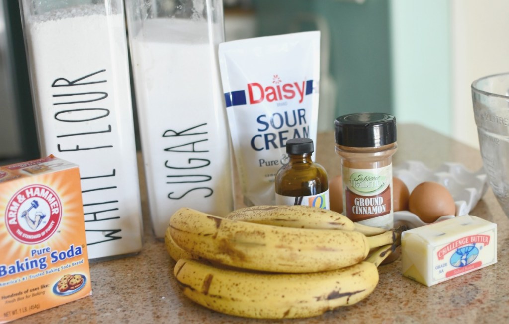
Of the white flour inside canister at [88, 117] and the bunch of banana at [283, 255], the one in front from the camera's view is the bunch of banana.
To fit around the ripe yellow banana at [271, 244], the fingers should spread 3.7 centimeters.
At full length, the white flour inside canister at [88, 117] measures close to 23.6 centimeters.
